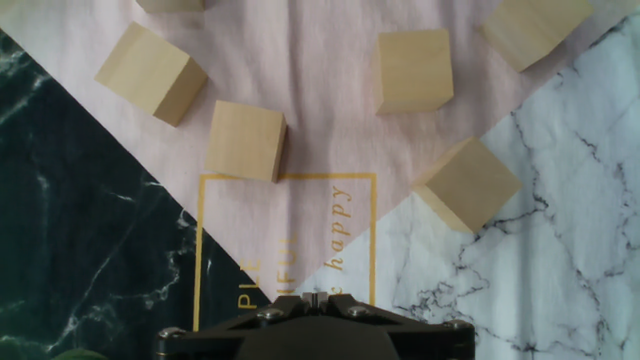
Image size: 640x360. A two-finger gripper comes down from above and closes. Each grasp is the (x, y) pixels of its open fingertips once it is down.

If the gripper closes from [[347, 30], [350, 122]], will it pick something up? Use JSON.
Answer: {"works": false, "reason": "misses"}

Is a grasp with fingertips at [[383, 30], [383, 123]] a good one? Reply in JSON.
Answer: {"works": true}

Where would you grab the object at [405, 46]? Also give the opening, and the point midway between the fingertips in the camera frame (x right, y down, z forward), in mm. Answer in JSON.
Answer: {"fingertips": [[401, 30], [415, 121]], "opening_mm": 85, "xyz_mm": [79, -92, 416]}

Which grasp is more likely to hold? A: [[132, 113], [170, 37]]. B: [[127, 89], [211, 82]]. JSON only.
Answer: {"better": "A", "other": "finger_hits_object"}

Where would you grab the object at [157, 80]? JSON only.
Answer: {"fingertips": [[127, 116], [183, 39]]}

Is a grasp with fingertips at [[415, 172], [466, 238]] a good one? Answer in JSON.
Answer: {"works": true}

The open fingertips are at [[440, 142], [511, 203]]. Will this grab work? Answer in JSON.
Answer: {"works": true}

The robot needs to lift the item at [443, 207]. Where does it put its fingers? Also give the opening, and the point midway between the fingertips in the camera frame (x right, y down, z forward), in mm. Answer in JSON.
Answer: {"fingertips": [[430, 153], [498, 215]], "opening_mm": 82, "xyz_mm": [128, 8, 409]}

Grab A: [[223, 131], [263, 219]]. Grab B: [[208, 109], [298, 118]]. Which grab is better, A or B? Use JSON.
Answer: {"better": "B", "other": "finger_hits_object"}

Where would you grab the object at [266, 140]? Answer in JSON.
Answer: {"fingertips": [[205, 137], [292, 152]]}

